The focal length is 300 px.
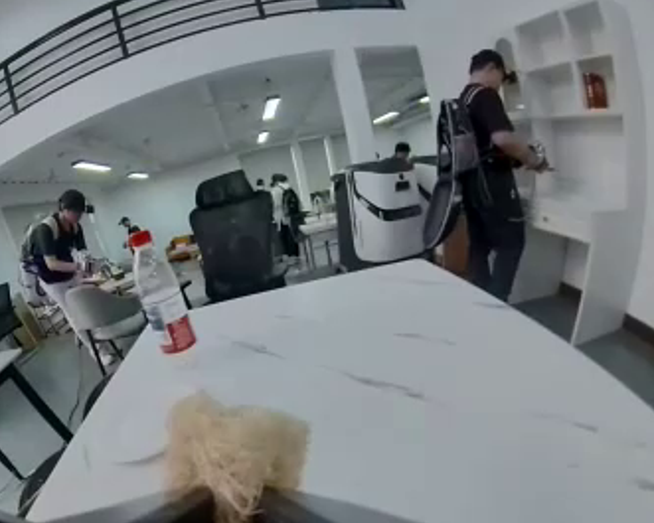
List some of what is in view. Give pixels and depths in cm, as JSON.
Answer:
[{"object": "scrubber", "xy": [232, 478], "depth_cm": 7.8}]

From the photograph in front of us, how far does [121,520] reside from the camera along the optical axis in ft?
0.148

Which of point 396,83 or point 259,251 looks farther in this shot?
point 396,83

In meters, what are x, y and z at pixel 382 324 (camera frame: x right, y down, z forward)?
(0.092, 0.099, 0.490)

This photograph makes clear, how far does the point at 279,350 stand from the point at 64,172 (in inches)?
222.00

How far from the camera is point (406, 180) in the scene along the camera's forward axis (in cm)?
258.6

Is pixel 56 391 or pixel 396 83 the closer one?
pixel 56 391

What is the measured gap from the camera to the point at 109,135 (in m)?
3.461

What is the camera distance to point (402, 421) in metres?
0.284

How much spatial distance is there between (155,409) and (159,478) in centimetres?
12.7

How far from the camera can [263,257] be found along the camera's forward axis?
1.621 metres

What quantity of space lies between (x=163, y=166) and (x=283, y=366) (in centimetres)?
546.5

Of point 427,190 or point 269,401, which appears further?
point 427,190

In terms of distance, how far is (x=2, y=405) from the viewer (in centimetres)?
139.0

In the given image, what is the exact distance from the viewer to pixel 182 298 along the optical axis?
417mm

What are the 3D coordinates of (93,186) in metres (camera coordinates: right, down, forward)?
(-4.088, -1.639, 4.484)

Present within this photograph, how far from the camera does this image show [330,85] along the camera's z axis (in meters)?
4.380

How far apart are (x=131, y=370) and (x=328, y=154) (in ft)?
18.605
